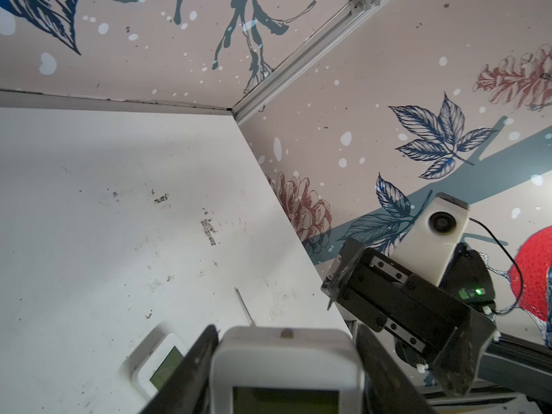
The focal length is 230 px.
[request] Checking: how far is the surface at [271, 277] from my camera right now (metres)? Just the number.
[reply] 0.504
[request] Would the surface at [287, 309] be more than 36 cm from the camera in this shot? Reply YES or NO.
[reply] YES
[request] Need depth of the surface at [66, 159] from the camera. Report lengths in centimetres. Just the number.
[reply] 28.4
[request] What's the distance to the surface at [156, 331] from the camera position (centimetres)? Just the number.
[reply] 29.0
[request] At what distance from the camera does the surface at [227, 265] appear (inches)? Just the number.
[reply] 16.5
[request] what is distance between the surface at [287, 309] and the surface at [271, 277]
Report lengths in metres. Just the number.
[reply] 0.073
